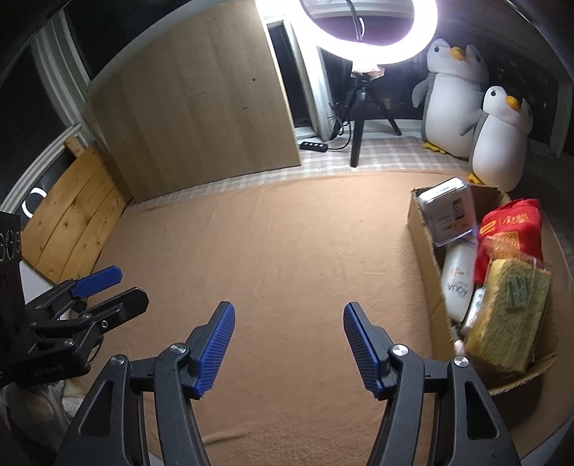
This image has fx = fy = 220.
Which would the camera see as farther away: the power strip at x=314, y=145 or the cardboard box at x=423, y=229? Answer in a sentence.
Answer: Between the cardboard box at x=423, y=229 and the power strip at x=314, y=145, the one that lies farther from the camera is the power strip.
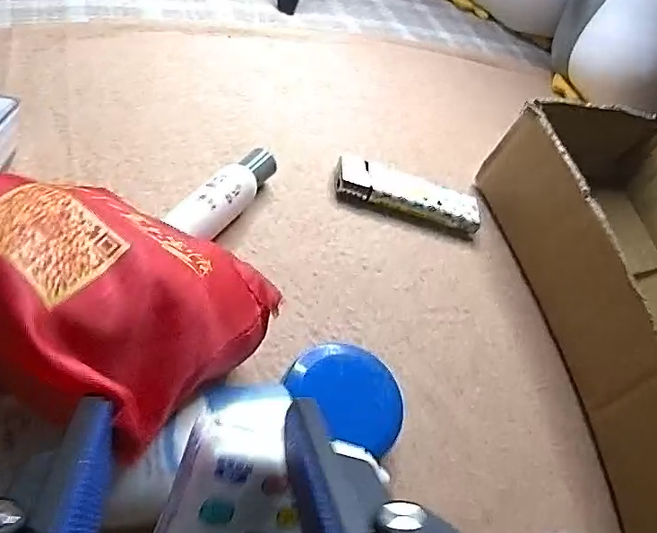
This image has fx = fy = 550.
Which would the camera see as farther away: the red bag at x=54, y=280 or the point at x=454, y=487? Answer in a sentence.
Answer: Between the point at x=454, y=487 and the red bag at x=54, y=280, the one that lies farther from the camera is the point at x=454, y=487.
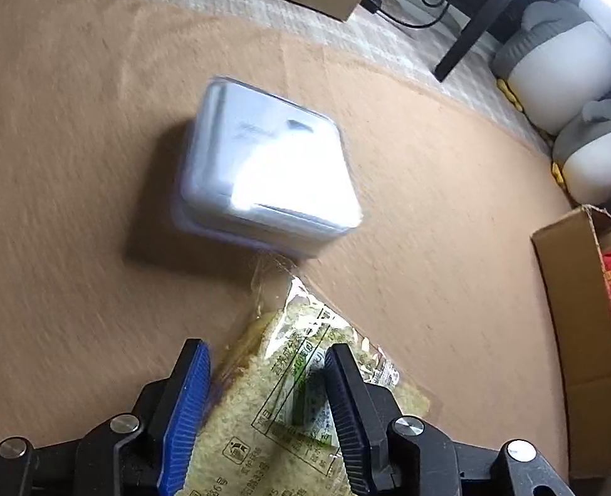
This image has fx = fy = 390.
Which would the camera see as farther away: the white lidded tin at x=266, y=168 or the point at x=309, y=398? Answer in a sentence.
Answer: Between the point at x=309, y=398 and the white lidded tin at x=266, y=168, the one that lies farther from the camera is the white lidded tin at x=266, y=168.
